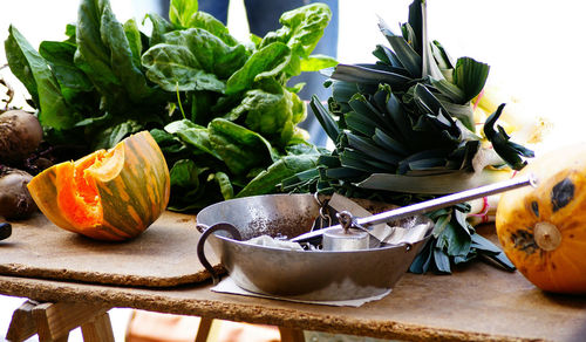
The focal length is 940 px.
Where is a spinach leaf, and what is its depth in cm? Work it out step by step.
Pixel: (192, 61)
Endpoints: (143, 63), (246, 57)
Span in the image = sqrt((246 - 143)^2 + (63 - 57)^2) = 103 px
Physical span ≈ 20.6 cm
Distance from the camera = focal length * physical span / span in the image = 940 * 20.6 / 103 = 188.0 cm
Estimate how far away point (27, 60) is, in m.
1.897
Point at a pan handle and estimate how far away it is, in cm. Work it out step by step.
Pixel: (204, 238)
Endpoints: (205, 268), (220, 223)
Span in the image = sqrt((220 - 205)^2 + (268 - 223)^2) = 47 px
Physical span ≈ 6.7 cm
Distance from the camera = focal length * physical span / span in the image = 940 * 6.7 / 47 = 134.0 cm
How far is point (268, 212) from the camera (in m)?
1.509
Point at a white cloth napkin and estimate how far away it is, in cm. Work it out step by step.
Pixel: (239, 291)
Endpoints: (211, 288), (382, 298)
Span in the image = sqrt((382 - 211)^2 + (298 - 288)^2) = 171 px
Physical span ≈ 25.0 cm
Distance from the camera = focal length * physical span / span in the image = 940 * 25.0 / 171 = 137.4 cm
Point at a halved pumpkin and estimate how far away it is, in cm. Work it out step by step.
Pixel: (107, 190)
Endpoints: (39, 206), (168, 175)
Span in the image = sqrt((168 - 39)^2 + (206 - 175)^2) = 133 px
Physical span ≈ 22.1 cm
Distance from the camera = focal length * physical span / span in the image = 940 * 22.1 / 133 = 156.2 cm
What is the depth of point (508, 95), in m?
1.791
